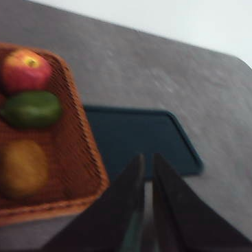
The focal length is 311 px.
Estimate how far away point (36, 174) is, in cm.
36.4
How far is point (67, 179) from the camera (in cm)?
42.0
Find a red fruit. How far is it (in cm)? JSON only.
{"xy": [26, 68], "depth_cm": 45.4}
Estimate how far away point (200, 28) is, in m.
1.07
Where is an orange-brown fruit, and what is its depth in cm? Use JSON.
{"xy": [23, 167], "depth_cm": 35.8}
